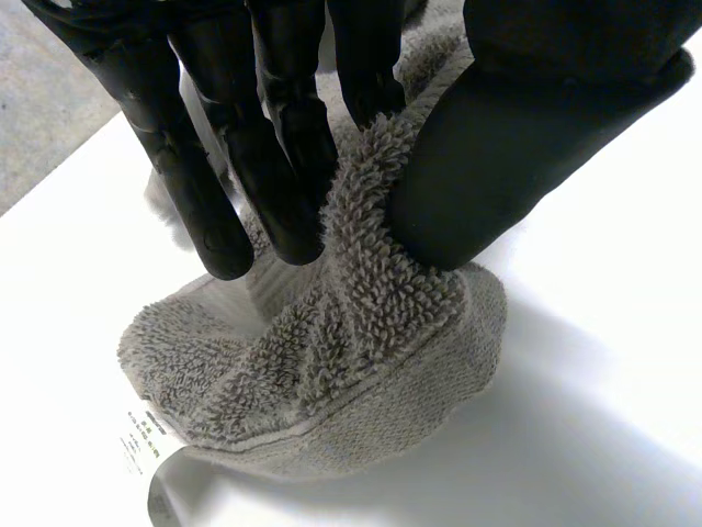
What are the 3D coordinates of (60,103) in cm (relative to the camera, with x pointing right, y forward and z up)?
(-44.7, 65.4, 25.1)

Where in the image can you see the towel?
(362,328)

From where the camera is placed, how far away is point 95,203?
0.54 m

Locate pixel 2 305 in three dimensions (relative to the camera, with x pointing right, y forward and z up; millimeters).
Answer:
(-381, 465, -42)

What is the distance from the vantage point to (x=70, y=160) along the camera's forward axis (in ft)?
2.14

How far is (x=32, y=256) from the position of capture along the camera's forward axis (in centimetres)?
51.4

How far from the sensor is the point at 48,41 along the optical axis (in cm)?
62.4

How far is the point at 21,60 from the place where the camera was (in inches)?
24.12

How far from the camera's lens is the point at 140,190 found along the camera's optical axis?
51.2 centimetres

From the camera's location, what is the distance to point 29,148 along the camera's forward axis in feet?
2.13

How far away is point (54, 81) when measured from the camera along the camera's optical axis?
0.64m

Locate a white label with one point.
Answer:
[140, 435]
